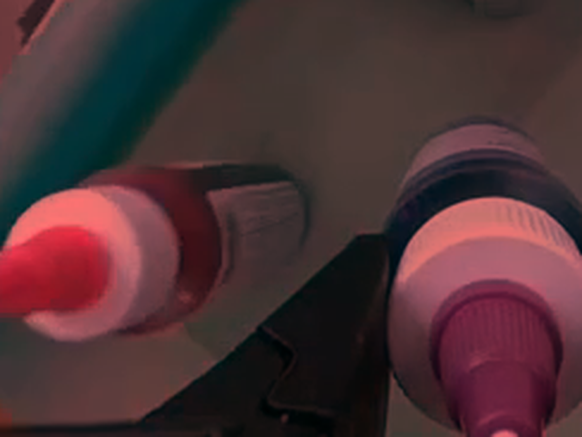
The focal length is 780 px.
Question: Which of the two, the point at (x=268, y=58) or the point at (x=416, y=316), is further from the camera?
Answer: the point at (x=268, y=58)

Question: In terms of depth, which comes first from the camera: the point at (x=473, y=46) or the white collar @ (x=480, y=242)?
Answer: the white collar @ (x=480, y=242)

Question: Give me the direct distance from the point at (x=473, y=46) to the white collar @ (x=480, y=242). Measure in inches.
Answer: 5.6 inches

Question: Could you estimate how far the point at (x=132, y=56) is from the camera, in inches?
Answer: 8.6 inches

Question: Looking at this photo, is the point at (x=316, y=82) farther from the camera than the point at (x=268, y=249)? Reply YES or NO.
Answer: YES

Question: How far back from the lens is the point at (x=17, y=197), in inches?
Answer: 8.8 inches

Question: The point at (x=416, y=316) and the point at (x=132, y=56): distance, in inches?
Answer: 5.9 inches

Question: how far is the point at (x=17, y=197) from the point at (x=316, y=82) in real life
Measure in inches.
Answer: 3.4 inches

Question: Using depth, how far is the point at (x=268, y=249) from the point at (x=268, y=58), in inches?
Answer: 2.6 inches

